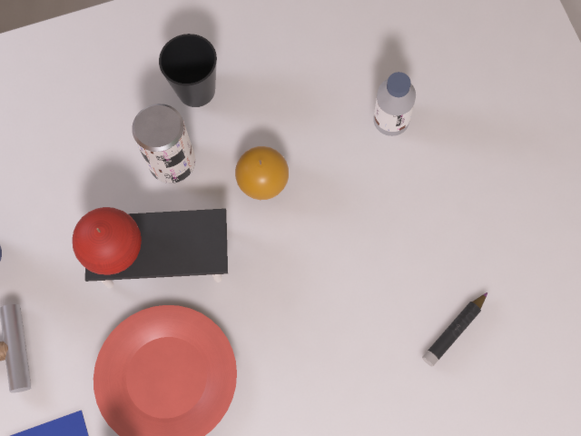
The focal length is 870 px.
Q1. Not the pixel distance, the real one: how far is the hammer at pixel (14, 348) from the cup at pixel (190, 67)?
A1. About 0.451 m.

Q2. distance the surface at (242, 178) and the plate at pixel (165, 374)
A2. About 0.272 m.

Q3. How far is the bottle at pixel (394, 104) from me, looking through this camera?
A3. About 1.132 m.

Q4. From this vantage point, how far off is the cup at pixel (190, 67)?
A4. About 1.233 m.

